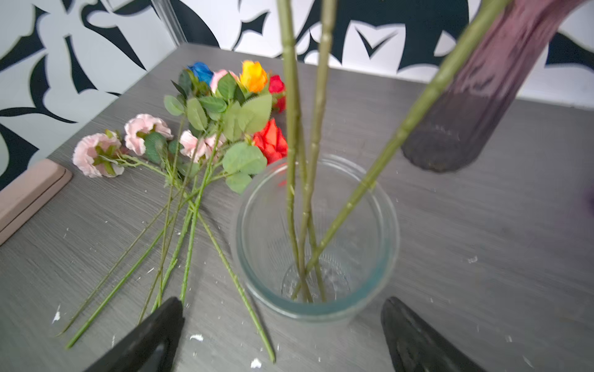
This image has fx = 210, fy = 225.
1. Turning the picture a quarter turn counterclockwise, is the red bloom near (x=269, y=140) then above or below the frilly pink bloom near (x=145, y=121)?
above
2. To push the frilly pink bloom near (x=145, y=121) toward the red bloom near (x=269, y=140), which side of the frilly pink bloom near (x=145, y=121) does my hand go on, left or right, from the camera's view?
left
